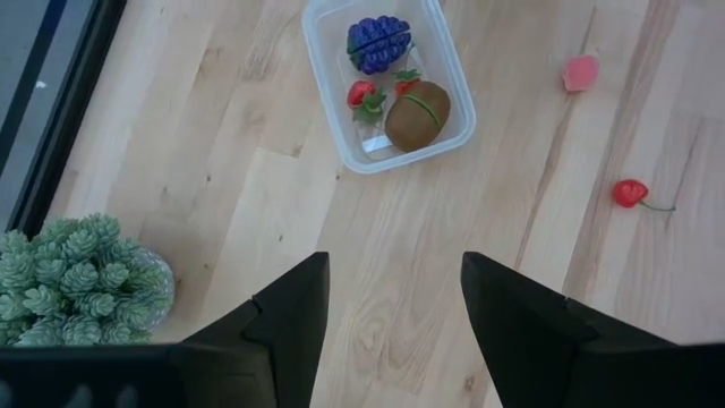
Of pixel 112,238 and pixel 32,150, the one farther from the camera is pixel 32,150.
From the lens, the brown round fruit at 417,113 is about 12.5 in away.
Ranking pixel 250,319 and pixel 611,16 by depth, the farther comes out as pixel 611,16.
